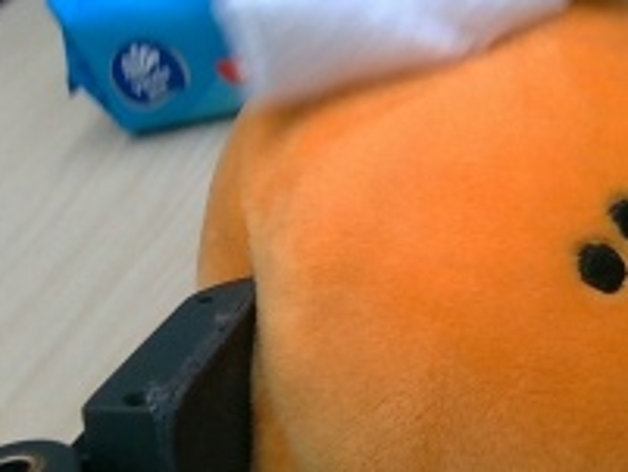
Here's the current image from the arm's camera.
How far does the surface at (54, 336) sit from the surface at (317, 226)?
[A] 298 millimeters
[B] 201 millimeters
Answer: [B] 201 millimeters
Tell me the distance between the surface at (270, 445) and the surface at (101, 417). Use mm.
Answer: 22 millimeters.
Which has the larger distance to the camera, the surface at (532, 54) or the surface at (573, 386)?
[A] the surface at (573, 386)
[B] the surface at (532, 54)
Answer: [B] the surface at (532, 54)
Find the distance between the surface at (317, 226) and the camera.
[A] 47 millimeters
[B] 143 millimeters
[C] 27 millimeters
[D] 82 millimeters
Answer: [D] 82 millimeters
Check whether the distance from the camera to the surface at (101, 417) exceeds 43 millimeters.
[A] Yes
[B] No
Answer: [A] Yes
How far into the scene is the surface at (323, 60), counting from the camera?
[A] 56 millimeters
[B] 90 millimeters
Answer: [B] 90 millimeters
